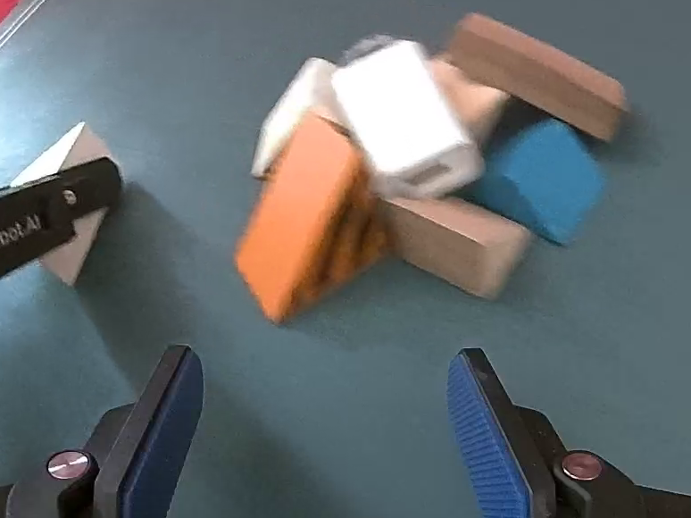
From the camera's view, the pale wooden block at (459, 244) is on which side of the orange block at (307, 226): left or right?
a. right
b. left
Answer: a
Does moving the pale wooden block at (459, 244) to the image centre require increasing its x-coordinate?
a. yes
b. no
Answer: b
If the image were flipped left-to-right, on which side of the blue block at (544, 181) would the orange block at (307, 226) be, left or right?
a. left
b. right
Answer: b
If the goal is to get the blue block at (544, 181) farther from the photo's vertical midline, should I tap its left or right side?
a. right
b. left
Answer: b
